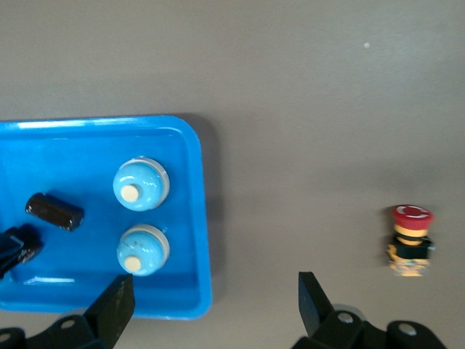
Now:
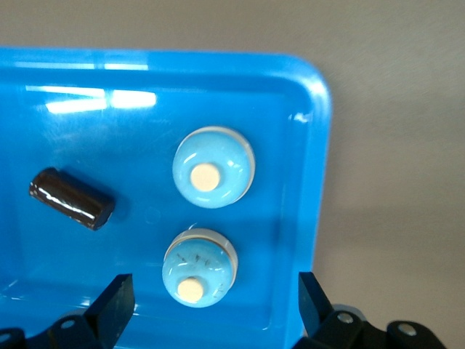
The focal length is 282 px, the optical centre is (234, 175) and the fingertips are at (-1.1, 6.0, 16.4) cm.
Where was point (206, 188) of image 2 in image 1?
[132, 200]
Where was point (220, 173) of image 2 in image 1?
[139, 190]
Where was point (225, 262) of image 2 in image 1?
[154, 244]
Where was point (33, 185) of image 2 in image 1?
[28, 205]
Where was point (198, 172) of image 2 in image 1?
[125, 191]
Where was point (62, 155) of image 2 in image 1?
[45, 184]
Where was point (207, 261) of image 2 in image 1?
[141, 245]
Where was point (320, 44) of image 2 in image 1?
[191, 101]
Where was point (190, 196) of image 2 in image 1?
[126, 205]
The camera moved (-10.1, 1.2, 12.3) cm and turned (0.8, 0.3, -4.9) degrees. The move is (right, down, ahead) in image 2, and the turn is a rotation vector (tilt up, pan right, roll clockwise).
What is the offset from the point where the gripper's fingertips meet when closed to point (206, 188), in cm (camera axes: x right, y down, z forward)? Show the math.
Match in image 1: (132, 200)
Lens distortion: small
Corrected for the turn = (132, 200) rotated by (-0.8, -0.3, 4.9) degrees = (128, 195)
Shift in x = 128 − 206 = -78 px
Pixels from centre = 128 − 234 = -106 px
Depth = (focal length × move right − pixels from centre × move ahead) ÷ shift = (282 × (-10.1) − (-106) × 12.3) ÷ (-78) = (-2848.2 − (-1303.8)) ÷ (-78) = -1544.4 ÷ (-78) = 19.8 cm
Right of the camera = (x − centre x) × depth ÷ focal length = (206 − 234) × 19.8 ÷ 282 = -2.0 cm
Down from the camera = (y − centre y) × depth ÷ focal length = (188 − 175) × 19.8 ÷ 282 = 0.9 cm
Offset = (right, down, depth) − fingertips = (-2.0, 0.9, 19.8) − (-1.1, 6.0, 16.4) = (-0.9, -5.1, 3.4) cm
Between the fingers? no
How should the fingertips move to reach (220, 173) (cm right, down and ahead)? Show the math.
Match in image 1: (139, 190)
Lens distortion: small
Corrected for the turn = (139, 190) rotated by (-0.8, -0.3, 4.9) degrees = (136, 186)
Shift in x = 136 − 220 = -84 px
Pixels from centre = 136 − 234 = -98 px
Depth = (focal length × move right − pixels from centre × move ahead) ÷ shift = (282 × (-10.1) − (-98) × 12.3) ÷ (-84) = (-2848.2 − (-1205.4)) ÷ (-84) = -1642.8 ÷ (-84) = 19.6 cm
Right of the camera = (x − centre x) × depth ÷ focal length = (220 − 234) × 19.6 ÷ 282 = -1.0 cm
Down from the camera = (y − centre y) × depth ÷ focal length = (173 − 175) × 19.6 ÷ 282 = -0.1 cm
Offset = (right, down, depth) − fingertips = (-1.0, -0.1, 19.6) − (-1.1, 6.0, 16.4) = (0.1, -6.1, 3.2) cm
Between the fingers? no
